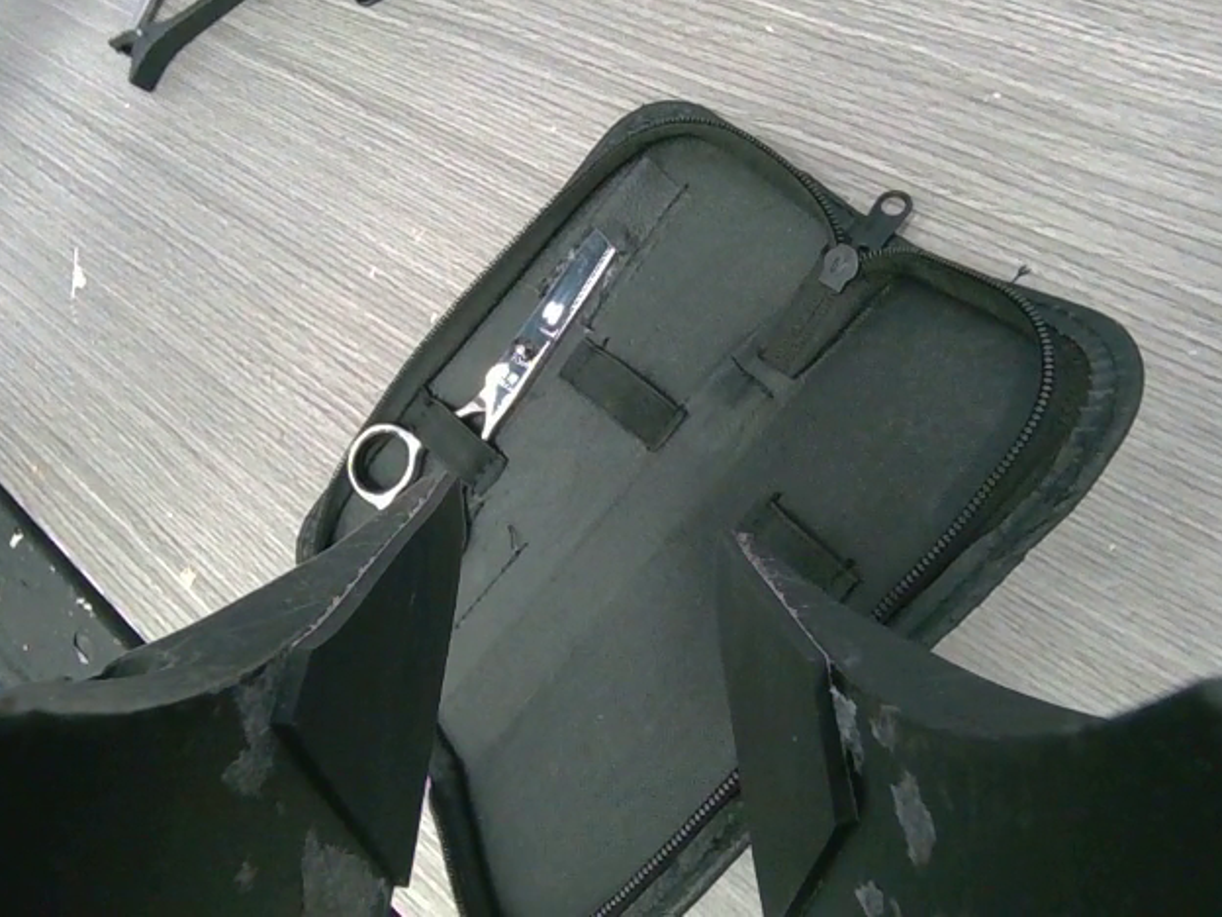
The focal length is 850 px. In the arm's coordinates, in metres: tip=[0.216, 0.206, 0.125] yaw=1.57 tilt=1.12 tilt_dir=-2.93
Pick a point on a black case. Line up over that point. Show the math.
Black case: at (803, 388)
Spot straight below the gripper: (731, 574)
Gap right in the picture ≈ 0.024 m
Gap up in the picture ≈ 0.052 m
Picture right, in the arm's axes = (cos(yaw), sin(yaw)) = (cos(1.57), sin(1.57)) = (0.001, 1.000)
Picture up, in the arm's axes = (-sin(yaw), cos(yaw)) = (-1.000, 0.001)
Move = gap right · picture right + gap up · picture up = 0.024 · (0.001, 1.000) + 0.052 · (-1.000, 0.001) = (-0.052, 0.024) m
Target = tip + move = (0.216, 0.206) + (-0.052, 0.024) = (0.164, 0.230) m
Distance to move = √((-0.052)² + 0.024²) = 0.057 m
Lined up already (within 0.02 m)? 0.057 ≥ 0.02, so no
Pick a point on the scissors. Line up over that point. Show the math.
Scissors: at (578, 279)
Spot straight below the gripper: (731, 574)
Gap right in the picture ≈ -0.047 m
Gap up in the picture ≈ 0.097 m
Picture right, in the arm's axes = (cos(yaw), sin(yaw)) = (cos(1.57), sin(1.57)) = (0.001, 1.000)
Picture up, in the arm's axes = (-sin(yaw), cos(yaw)) = (-1.000, 0.001)
Move = gap right · picture right + gap up · picture up = -0.047 · (0.001, 1.000) + 0.097 · (-1.000, 0.001) = (-0.097, -0.047) m
Target = tip + move = (0.216, 0.206) + (-0.097, -0.047) = (0.119, 0.159) m
Distance to move = √((-0.097)² + (-0.047)²) = 0.108 m
Lined up already (within 0.02 m)? 0.108 ≥ 0.02, so no
